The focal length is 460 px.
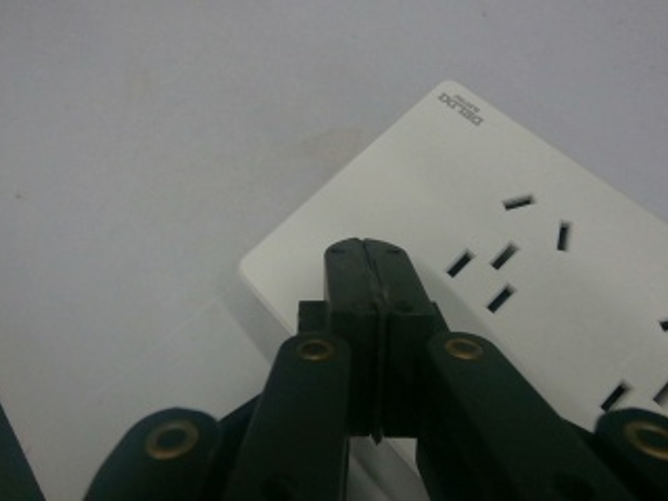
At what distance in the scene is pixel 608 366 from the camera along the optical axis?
0.102m

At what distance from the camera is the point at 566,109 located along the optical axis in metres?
0.155

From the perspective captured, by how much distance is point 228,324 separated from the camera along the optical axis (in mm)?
141

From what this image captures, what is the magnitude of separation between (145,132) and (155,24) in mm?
58

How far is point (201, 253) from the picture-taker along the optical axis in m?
0.151

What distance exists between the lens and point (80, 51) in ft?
0.630

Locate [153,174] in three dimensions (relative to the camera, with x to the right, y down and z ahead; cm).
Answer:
(-6.6, -2.8, 16.4)

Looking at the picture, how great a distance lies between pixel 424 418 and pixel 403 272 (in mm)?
26

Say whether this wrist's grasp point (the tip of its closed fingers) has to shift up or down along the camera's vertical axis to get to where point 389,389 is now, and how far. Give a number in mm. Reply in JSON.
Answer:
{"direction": "down", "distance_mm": 17}

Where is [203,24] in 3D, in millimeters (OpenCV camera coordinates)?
(-55, -96, 189)

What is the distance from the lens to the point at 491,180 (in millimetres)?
121

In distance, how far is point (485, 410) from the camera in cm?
5.9

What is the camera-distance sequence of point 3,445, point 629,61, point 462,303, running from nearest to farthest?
point 462,303 → point 3,445 → point 629,61

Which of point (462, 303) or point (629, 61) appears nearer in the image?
point (462, 303)

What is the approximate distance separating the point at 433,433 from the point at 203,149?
132mm

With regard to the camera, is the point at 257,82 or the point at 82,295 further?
the point at 257,82

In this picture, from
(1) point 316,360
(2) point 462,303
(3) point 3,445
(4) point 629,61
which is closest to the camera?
(1) point 316,360

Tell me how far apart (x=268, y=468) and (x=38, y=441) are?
4.88 inches

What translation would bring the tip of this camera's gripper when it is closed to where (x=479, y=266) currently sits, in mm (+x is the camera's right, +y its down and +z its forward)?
(30, -3, 1)

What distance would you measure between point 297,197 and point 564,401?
9.8cm

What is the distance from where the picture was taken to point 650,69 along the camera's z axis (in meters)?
0.156

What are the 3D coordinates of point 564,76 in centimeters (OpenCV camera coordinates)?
(8.0, -6.1, 16.0)

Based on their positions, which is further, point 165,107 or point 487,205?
point 165,107

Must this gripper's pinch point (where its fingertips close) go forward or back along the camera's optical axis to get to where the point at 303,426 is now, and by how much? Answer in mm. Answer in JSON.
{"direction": "back", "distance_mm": 56}

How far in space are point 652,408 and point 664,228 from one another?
43 millimetres

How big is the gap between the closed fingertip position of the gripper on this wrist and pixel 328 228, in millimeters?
17

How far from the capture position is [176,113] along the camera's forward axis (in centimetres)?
17.3
